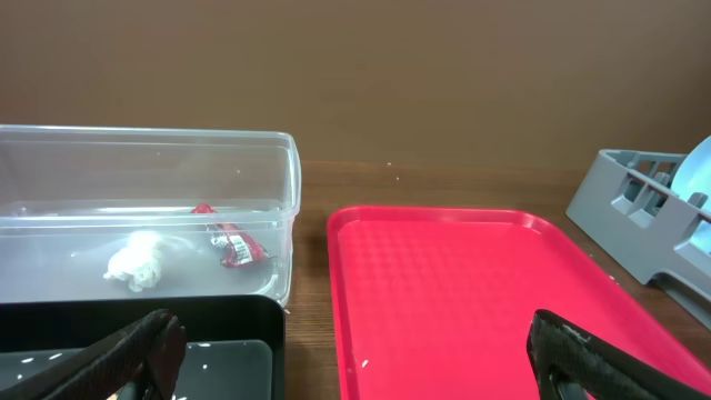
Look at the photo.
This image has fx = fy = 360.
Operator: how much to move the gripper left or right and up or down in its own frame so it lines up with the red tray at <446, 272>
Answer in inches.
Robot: Aligning the claw with the red tray at <446, 272> in the gripper frame takes 3.8 in to the right and 6.5 in down.
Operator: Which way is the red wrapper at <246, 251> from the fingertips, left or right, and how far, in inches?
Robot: From here, 3.6 in to the left.
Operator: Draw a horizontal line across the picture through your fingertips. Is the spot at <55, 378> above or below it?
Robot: In the picture, the spot at <55, 378> is below the fingertips.
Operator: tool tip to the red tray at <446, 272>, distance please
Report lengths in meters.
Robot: 0.306 m away.
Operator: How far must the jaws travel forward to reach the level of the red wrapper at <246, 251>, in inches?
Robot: Roughly 7.1 in.
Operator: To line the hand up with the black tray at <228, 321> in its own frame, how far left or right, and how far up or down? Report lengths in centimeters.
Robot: Move the gripper 9.9 cm to the left and 13.4 cm down.
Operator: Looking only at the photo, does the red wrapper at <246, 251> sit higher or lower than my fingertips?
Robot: In the photo, the red wrapper at <246, 251> appears higher than the fingertips.
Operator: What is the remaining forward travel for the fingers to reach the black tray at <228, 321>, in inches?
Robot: Approximately 5.4 in.
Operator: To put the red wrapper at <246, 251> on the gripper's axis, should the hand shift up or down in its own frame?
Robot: Go down.
